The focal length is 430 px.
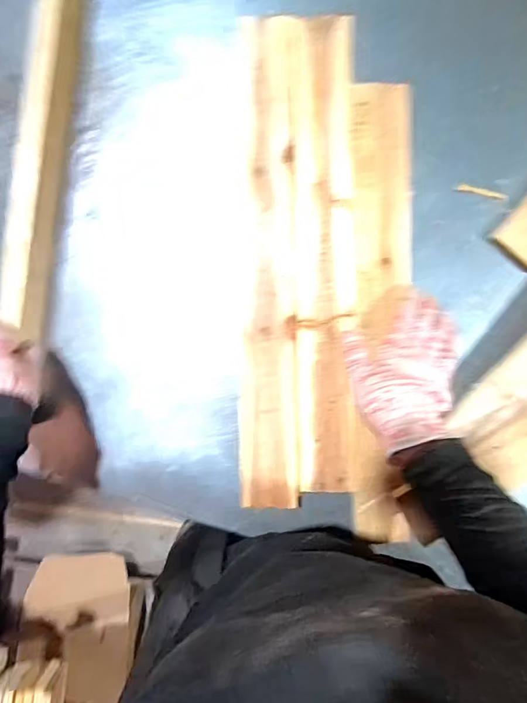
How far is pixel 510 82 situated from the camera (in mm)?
481

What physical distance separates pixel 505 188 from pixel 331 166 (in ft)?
0.629

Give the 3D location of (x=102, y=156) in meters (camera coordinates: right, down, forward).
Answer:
(-0.179, -0.216, 0.482)

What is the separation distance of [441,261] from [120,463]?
0.428m

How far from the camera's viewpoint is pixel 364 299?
1.541 ft

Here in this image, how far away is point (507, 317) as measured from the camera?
48.0cm

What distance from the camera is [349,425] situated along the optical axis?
0.474 meters

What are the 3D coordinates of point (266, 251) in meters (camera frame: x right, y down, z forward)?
(0.003, -0.104, 0.451)

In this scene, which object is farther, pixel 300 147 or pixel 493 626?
pixel 300 147

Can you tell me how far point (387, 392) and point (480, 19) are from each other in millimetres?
438

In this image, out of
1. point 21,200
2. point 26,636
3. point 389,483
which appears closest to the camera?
point 21,200

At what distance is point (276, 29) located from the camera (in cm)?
44.8

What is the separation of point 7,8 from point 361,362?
0.537 metres

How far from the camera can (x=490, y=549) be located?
0.341 m

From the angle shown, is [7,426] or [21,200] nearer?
[7,426]

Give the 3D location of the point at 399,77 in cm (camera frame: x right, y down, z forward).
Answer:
(15.8, -31.7, 50.4)

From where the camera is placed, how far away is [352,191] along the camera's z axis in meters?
0.469

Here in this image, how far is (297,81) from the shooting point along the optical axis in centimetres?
45.8

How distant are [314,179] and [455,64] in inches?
8.57

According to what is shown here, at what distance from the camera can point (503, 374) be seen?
1.506ft

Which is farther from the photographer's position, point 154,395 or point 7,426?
point 154,395

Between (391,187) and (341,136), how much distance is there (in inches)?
2.98

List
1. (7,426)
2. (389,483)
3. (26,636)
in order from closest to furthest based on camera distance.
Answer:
(7,426), (389,483), (26,636)
